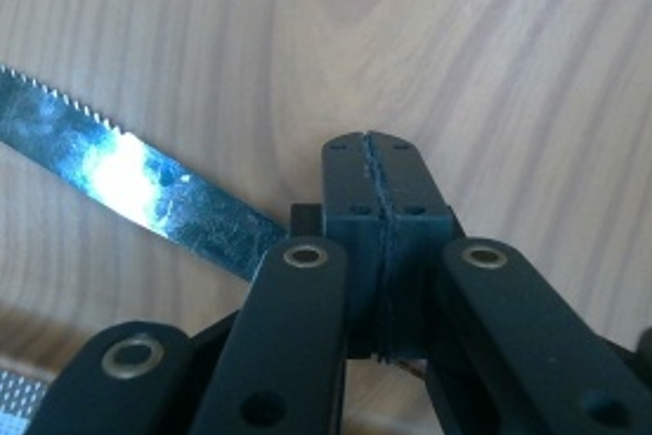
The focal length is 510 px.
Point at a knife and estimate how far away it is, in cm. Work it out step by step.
Pixel: (81, 154)
Endpoints: (56, 175), (94, 112)
Size in pixels = √((94 − 56)² + (175 − 112)²) = 74 px
Actual size ≈ 1.5 cm
Distance = focal length × actual size ÷ size in pixels = 510 × 1.5 ÷ 74 = 10.3 cm
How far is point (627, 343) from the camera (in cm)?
11.3
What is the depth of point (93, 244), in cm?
10.8
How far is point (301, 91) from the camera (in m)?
0.110
